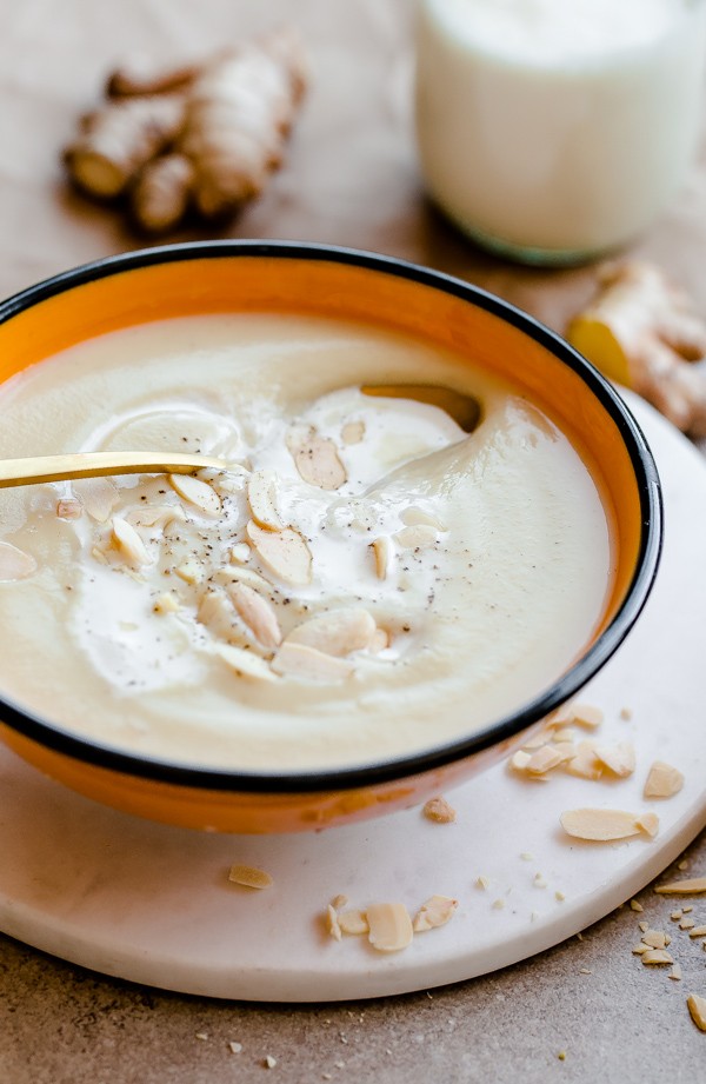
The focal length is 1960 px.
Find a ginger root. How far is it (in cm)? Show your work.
Position in the image: (192, 133)
Edge pixels: (81, 187), (305, 74)
Apparent span = √((305 - 81)² + (187 - 74)²) = 251 px
True span ≈ 8.0 cm
Depth = focal length · true span / apparent span = 1960 · 8.0 / 251 = 62.5 cm
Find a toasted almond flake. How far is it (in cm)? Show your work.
Position in the image: (337, 631)
Edge pixels: (287, 637), (374, 626)
Apparent span = √((374 - 287)² + (637 - 626)²) = 88 px
True span ≈ 1.8 cm
Depth = focal length · true span / apparent span = 1960 · 1.8 / 88 = 40.1 cm
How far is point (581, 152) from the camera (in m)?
0.57
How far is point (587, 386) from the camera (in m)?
0.43
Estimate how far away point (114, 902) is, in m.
0.40
